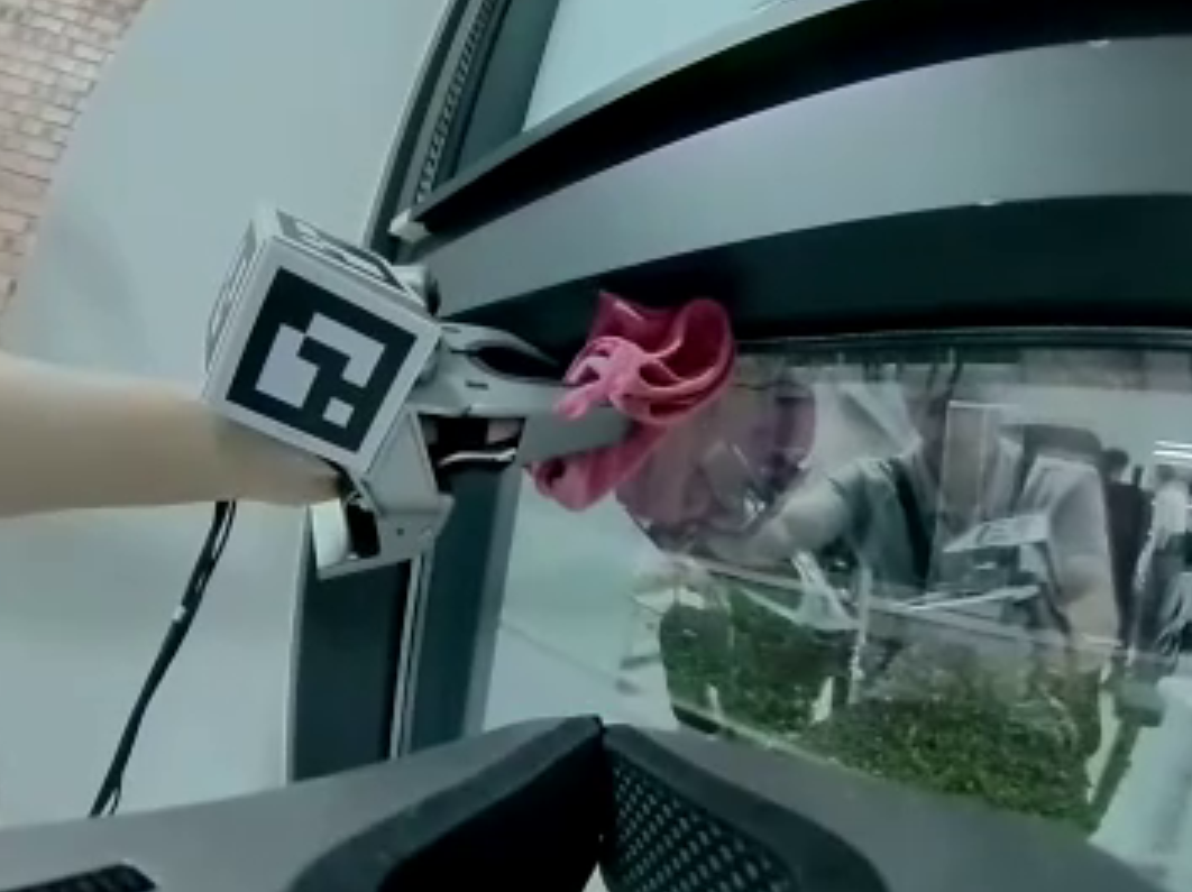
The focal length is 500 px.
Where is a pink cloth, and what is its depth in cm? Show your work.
Location: (654, 365)
Edge pixels: (567, 371), (678, 421)
Size in the image = √((678 − 567)² + (421 − 371)²) = 122 px
Actual size ≈ 5.8 cm
Depth = focal length × actual size ÷ size in the image = 500 × 5.8 ÷ 122 = 23.8 cm
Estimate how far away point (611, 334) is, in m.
0.23
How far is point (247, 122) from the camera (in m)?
0.32
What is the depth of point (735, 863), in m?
0.06
